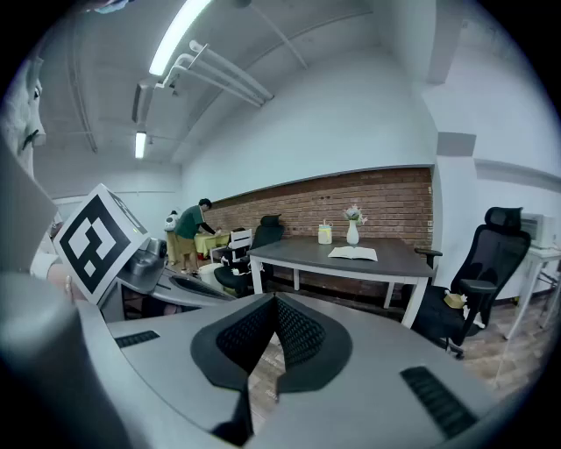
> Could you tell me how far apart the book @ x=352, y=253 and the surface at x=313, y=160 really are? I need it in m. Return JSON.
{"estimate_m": 1.06}
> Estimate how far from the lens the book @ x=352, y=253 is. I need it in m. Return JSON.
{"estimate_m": 0.77}
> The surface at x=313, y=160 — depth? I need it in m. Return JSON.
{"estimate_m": 1.33}
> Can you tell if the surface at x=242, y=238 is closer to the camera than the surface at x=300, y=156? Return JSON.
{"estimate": false}
